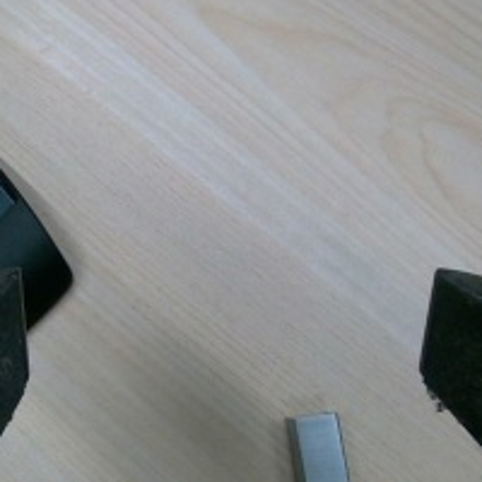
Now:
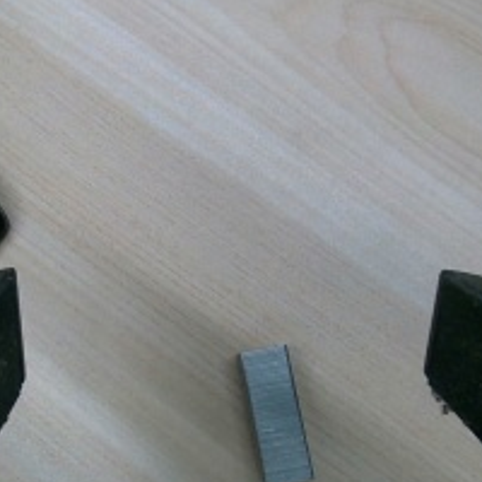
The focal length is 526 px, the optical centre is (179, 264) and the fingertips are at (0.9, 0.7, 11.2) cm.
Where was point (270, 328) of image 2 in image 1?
[318, 395]
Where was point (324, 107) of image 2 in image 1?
[368, 191]
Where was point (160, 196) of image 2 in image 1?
[217, 262]
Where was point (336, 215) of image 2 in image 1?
[377, 292]
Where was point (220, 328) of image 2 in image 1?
[271, 393]
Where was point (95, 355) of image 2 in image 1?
[151, 412]
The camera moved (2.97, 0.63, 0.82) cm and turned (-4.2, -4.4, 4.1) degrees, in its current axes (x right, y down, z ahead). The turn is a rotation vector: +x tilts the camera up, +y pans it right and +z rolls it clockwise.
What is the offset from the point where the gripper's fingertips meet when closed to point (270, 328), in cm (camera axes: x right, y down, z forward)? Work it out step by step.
Match in image 1: (318, 395)
Lens distortion: small
Without the rotation = (318, 395) rotated by (4.2, 4.4, -4.1) degrees = (368, 346)
Disparity in x = 368 − 270 = 98 px
Pixels from centre = 368 − 179 = 189 px
Depth = (focal length × move right − pixels from centre × move ahead) / disparity = (526 × 2.97 − 189 × 0.82) / 98 = (1562.22 − 154.98) / 98 = 1407.24 / 98 = 14.4 cm
Right of the camera = (x − centre x) × depth / focal length = (270 − 179) × 14.4 / 526 = 2.5 cm
Down from the camera = (y − centre y) × depth / focal length = (328 − 264) × 14.4 / 526 = 1.8 cm
From the fingertips = (right, down, depth) − fingertips = (2.5, 1.8, 14.4) − (0.9, 0.7, 11.2) = (1.6, 1.1, 3.2) cm
Between the fingers? no
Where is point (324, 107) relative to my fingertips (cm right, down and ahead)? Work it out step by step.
Match in image 1: (368, 191)
Lens distortion: small
Without the rotation = (368, 191) rotated by (4.2, 4.4, -4.1) degrees = (411, 133)
Disparity in x = 411 − 324 = 87 px
Pixels from centre = 411 − 179 = 232 px
Depth = (focal length × move right − pixels from centre × move ahead) / disparity = (526 × 2.97 − 232 × 0.82) / 87 = (1562.22 − 190.24) / 87 = 1371.98 / 87 = 15.8 cm
Right of the camera = (x − centre x) × depth / focal length = (324 − 179) × 15.8 / 526 = 4.4 cm
Down from the camera = (y − centre y) × depth / focal length = (107 − 264) × 15.8 / 526 = -4.7 cm
From the fingertips = (right, down, depth) − fingertips = (4.4, -4.7, 15.8) − (0.9, 0.7, 11.2) = (3.5, -5.4, 4.6) cm
Between the fingers? no
